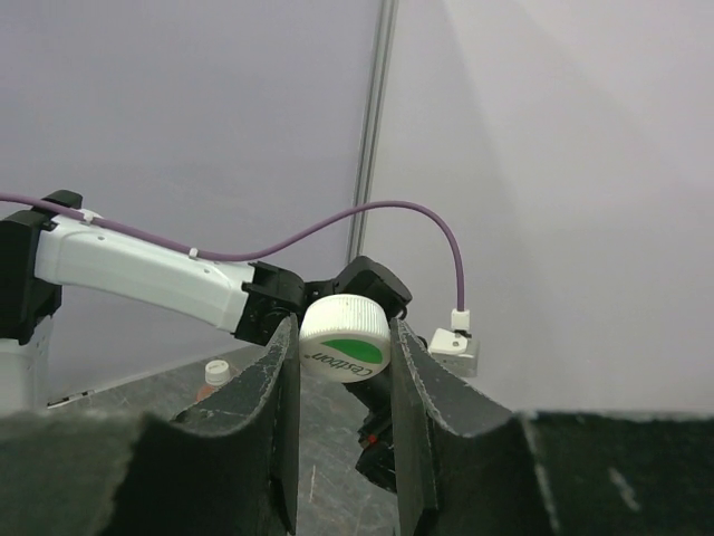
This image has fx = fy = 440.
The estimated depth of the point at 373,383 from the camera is 44.3 cm.
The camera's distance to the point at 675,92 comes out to 57.8 cm.
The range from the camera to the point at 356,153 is 104.5 cm.
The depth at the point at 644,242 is 63.7 cm.
